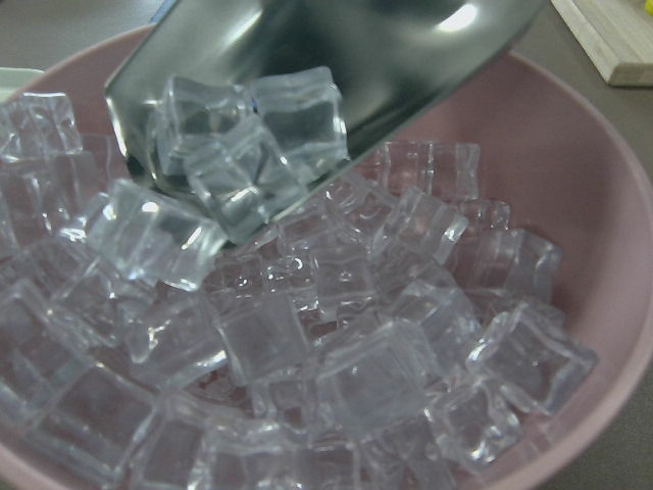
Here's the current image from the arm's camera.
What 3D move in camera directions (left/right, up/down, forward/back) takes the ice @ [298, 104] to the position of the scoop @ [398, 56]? Right 2.3 centimeters, then up 1.4 centimeters, then forward 0.8 centimeters
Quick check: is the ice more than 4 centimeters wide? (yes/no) No
